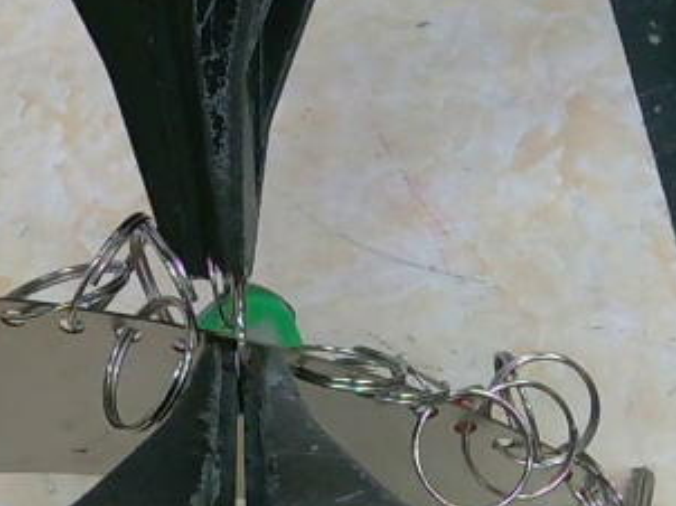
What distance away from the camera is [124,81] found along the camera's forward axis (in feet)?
0.407

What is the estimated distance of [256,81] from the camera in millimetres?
148

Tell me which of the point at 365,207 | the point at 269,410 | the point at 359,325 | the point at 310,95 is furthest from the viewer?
the point at 310,95

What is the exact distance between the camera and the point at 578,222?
0.333 metres

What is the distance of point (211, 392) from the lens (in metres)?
0.121

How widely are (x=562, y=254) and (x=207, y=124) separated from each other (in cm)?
22.1

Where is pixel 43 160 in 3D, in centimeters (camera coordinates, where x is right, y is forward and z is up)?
(-14.9, 43.0, 4.7)

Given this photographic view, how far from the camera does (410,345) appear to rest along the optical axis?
1.020 ft

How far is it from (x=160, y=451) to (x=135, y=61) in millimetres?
56

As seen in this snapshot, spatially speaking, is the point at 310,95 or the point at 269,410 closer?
the point at 269,410

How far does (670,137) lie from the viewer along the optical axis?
375 mm

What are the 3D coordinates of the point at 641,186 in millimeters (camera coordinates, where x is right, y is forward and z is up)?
(112, 339, 25)

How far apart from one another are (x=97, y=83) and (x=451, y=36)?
18.9 centimetres

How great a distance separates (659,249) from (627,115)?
72 mm

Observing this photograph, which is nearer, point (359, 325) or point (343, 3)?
point (359, 325)

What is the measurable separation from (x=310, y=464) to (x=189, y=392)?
0.032m

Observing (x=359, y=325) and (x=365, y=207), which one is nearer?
(x=359, y=325)

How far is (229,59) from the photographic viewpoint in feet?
0.403

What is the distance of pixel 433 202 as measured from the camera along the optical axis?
355mm

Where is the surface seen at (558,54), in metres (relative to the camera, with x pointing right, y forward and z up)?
(0.096, 0.399, 0.087)

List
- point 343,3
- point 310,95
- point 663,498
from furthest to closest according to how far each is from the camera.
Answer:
point 343,3 > point 310,95 > point 663,498

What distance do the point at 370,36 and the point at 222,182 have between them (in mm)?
322

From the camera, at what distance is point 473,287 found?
0.323m
